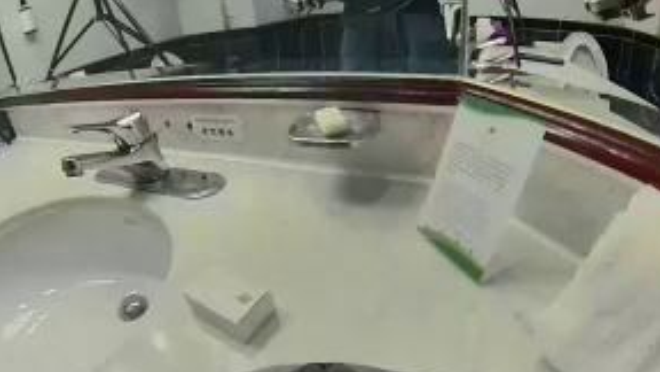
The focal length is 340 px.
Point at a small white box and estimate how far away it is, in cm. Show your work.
Location: (237, 308)
Opposite edges: (212, 327), (243, 279)
Span in pixels = sqrt((243 - 212)^2 + (327 - 279)^2) = 57 px
Real span ≈ 4.7 cm
Distance = focal length * real span / span in pixels = 340 * 4.7 / 57 = 28.0 cm
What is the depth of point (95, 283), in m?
0.500
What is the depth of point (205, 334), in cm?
26.7
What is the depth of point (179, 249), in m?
0.368
